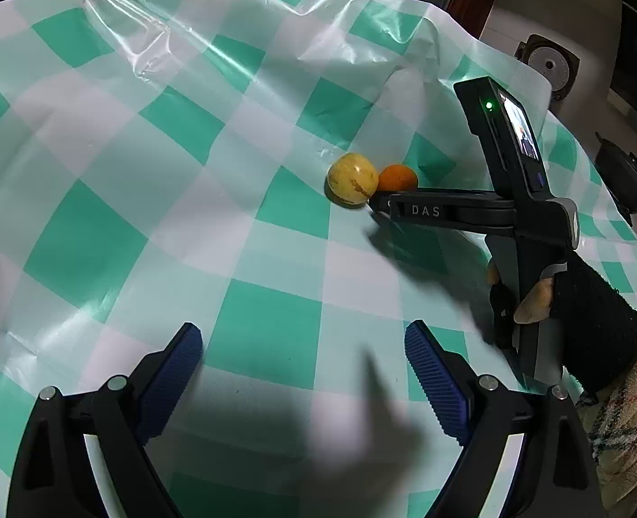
checked tablecloth (x, y): (123, 142)
pixel (193, 360) depth value: 10.1 centimeters
